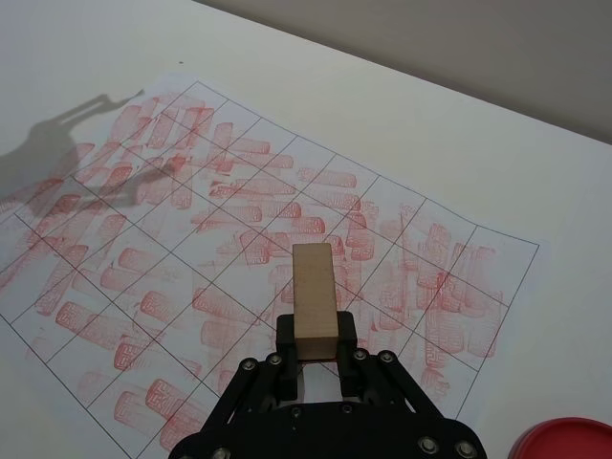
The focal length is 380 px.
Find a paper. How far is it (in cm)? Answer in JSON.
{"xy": [173, 240], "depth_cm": 22.1}
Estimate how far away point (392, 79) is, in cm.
29.0
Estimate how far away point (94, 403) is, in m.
0.174
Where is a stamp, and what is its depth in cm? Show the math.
Position in the image: (316, 301)
Edges: (314, 243), (316, 360)
Apparent span = √((316 - 314)² + (360 - 243)²) = 117 px
Physical span ≈ 5.4 cm
Depth = focal length × physical span / apparent span = 380 × 5.4 / 117 = 17.5 cm
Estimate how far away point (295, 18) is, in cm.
33.4
